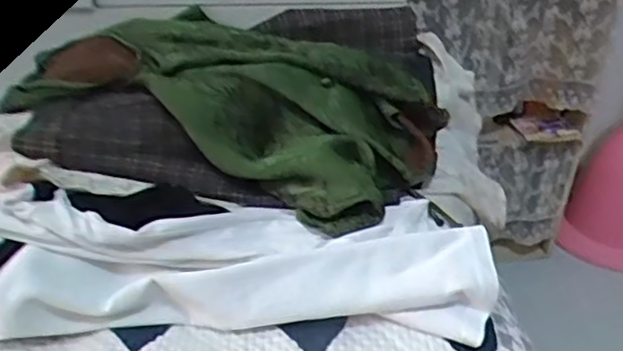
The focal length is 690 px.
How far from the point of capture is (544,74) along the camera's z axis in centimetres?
137.5

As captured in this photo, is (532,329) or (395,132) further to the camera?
(532,329)

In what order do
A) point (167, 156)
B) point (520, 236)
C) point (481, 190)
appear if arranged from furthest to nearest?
1. point (520, 236)
2. point (481, 190)
3. point (167, 156)

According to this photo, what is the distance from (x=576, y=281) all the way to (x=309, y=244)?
1234 mm

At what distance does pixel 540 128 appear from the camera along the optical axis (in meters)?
1.44

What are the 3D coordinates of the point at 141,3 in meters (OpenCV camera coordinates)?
(-0.208, -0.210, 0.844)

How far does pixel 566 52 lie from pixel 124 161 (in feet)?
3.14

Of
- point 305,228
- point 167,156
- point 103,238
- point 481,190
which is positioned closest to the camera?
point 103,238

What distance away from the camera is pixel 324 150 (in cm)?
64.6

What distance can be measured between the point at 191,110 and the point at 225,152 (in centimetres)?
5.5

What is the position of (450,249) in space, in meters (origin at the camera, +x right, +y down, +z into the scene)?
(0.124, 0.066, 0.613)

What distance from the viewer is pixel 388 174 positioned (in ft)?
2.26

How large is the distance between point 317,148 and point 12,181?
0.884 ft

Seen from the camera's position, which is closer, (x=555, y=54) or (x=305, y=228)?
(x=305, y=228)

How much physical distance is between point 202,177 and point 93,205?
0.12 metres

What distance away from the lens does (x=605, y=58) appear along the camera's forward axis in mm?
1326

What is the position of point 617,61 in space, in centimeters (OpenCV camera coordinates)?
(61.2, -22.8, 137.9)

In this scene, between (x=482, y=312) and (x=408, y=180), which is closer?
(x=482, y=312)

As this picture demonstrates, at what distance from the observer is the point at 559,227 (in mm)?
1586

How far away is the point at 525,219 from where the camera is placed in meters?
1.56

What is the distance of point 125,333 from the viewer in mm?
568

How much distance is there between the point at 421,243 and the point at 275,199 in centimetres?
14.8

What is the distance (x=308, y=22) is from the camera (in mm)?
876
